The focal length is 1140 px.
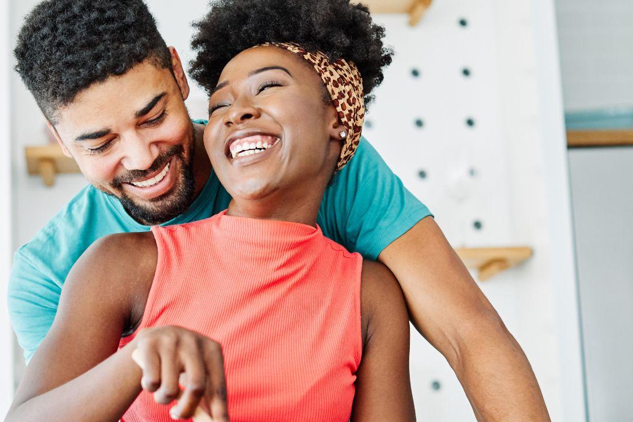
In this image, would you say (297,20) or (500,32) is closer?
(297,20)

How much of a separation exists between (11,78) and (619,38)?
6.49ft

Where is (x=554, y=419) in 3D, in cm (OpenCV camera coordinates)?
(60, 52, 286)

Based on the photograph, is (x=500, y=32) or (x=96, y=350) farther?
(x=500, y=32)

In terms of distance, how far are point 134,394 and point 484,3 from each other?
8.49ft

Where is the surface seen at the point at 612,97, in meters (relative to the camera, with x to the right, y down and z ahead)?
(0.96, -0.37, 3.71)

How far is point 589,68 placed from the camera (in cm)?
373

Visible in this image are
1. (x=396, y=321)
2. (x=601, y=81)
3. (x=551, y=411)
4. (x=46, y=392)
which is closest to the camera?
(x=46, y=392)

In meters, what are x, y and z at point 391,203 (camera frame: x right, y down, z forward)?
(0.10, -0.01, 1.45)

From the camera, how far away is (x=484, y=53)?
3.30 metres

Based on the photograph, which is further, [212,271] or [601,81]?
[601,81]

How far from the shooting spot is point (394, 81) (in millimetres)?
3260

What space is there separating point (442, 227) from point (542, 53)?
0.56m

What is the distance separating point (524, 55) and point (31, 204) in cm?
139

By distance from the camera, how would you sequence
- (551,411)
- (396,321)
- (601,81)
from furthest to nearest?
1. (601,81)
2. (551,411)
3. (396,321)

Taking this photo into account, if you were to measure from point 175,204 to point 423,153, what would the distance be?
6.08 feet

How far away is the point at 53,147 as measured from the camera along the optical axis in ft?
9.20

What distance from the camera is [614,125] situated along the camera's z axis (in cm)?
322

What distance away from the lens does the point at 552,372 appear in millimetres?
2918

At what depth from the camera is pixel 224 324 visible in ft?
3.74

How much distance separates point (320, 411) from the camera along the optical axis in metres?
1.13

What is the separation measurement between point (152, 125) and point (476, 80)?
2.00 metres

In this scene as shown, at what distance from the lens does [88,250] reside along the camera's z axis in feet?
3.98
